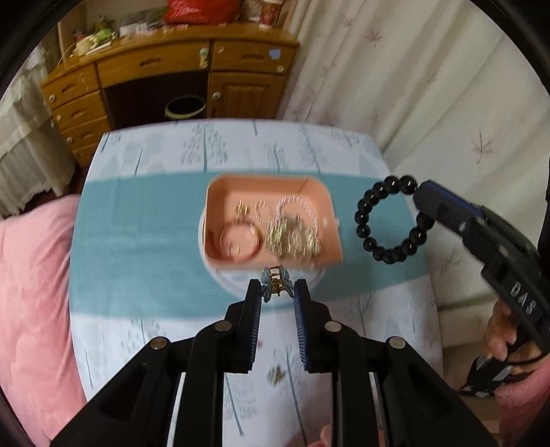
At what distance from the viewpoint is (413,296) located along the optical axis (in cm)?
32.9

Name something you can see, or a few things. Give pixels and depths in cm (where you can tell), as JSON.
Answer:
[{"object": "pink box", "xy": [220, 203], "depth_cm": 30.5}, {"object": "table", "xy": [144, 213], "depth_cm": 27.7}, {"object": "pink quilt", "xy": [31, 292]}, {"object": "curtain", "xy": [430, 103], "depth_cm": 31.5}]

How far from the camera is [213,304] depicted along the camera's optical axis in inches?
10.08

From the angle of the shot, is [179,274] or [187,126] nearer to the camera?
[179,274]

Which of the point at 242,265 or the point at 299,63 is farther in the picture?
the point at 299,63

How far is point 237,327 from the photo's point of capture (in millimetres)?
78

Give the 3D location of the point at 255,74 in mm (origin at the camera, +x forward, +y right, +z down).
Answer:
(710, -74, -677)

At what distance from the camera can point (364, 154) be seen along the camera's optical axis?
444mm

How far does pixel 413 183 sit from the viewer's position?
0.120 meters

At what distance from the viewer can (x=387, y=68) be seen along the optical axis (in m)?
0.364

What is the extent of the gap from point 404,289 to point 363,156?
30.5 centimetres

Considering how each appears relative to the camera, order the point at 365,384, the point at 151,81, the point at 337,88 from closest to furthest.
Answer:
the point at 365,384 → the point at 337,88 → the point at 151,81

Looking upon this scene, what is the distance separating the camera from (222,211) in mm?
304

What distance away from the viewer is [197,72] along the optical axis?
0.637 meters

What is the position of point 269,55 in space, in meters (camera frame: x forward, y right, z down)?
(0.630, -0.015, -0.719)

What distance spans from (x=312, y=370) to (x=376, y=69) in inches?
25.88

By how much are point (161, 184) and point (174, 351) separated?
30.2 cm

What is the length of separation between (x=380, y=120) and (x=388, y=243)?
0.351 m
